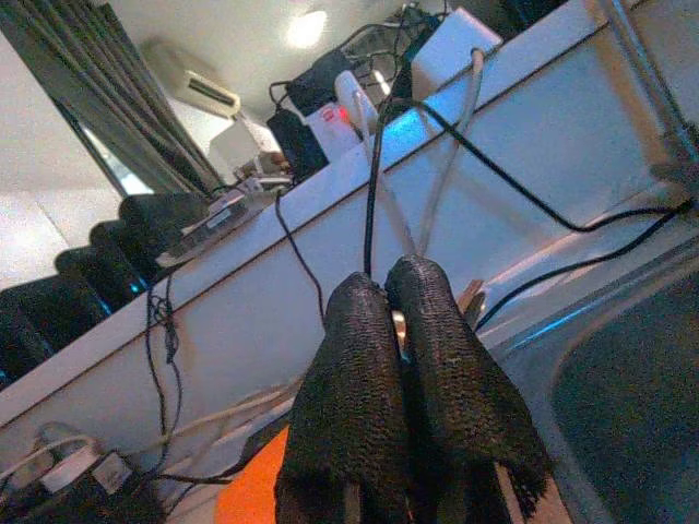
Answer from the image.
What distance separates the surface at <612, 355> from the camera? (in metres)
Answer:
approximately 0.359m
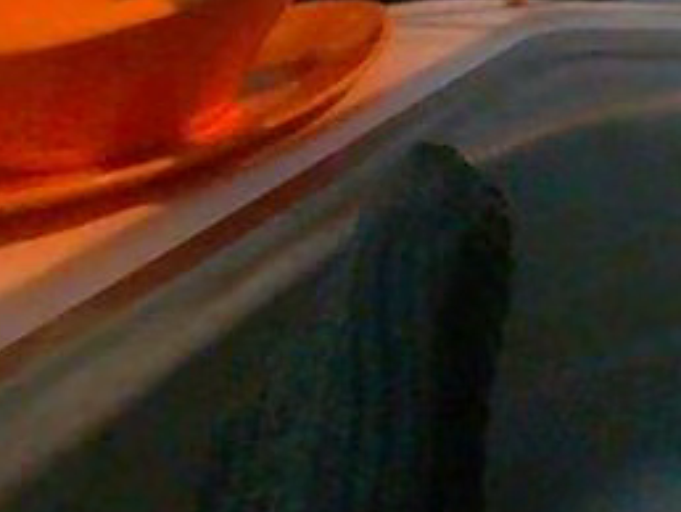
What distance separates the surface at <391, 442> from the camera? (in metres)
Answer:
approximately 0.066m
